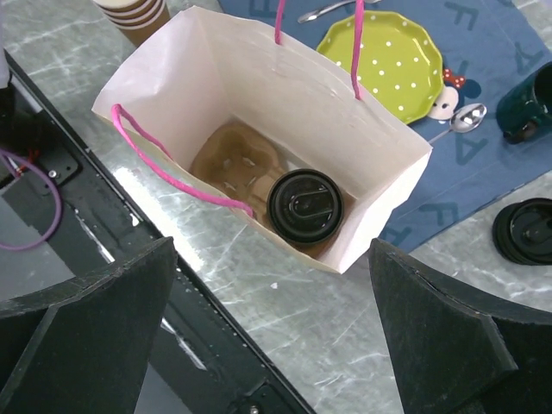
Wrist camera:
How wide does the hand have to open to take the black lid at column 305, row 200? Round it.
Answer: 9 cm
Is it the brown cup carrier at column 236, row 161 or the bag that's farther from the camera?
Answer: The brown cup carrier
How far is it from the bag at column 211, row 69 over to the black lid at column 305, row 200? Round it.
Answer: 17 cm
